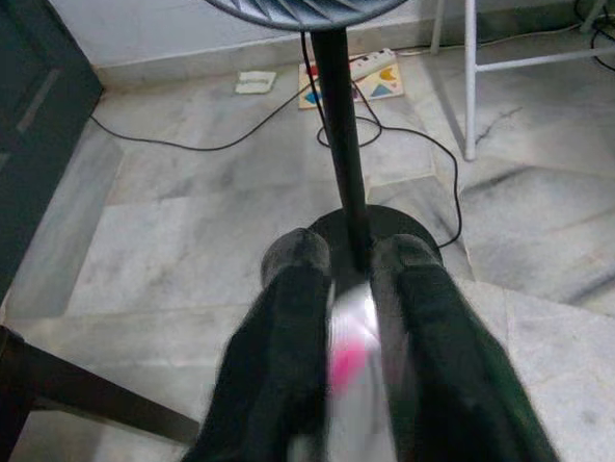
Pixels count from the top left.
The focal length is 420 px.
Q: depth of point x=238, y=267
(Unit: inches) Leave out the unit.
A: 33.4
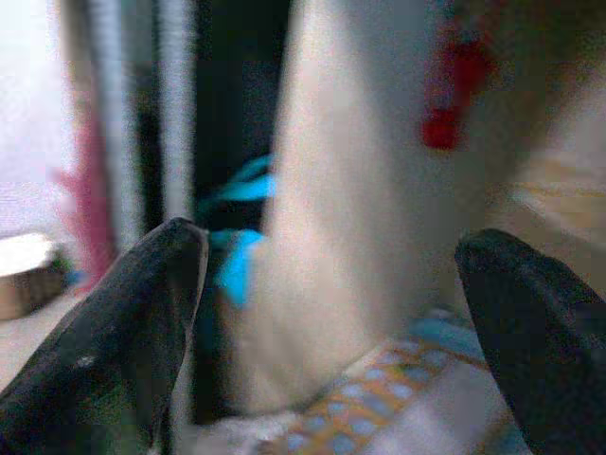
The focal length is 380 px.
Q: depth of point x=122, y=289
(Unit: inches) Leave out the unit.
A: 2.6
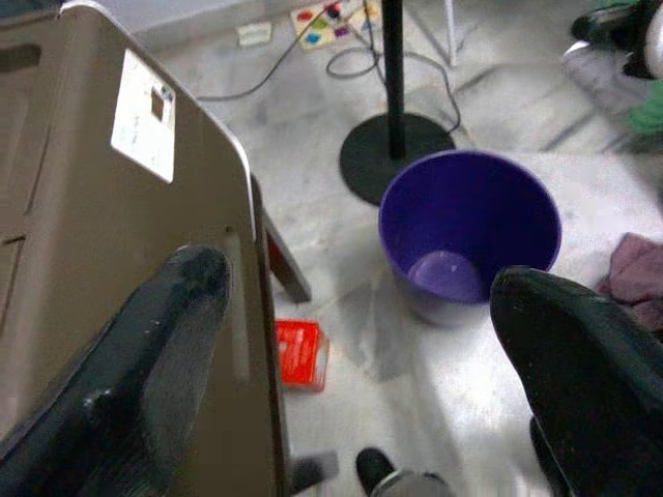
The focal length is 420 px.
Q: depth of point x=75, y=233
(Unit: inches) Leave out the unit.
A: 8.5
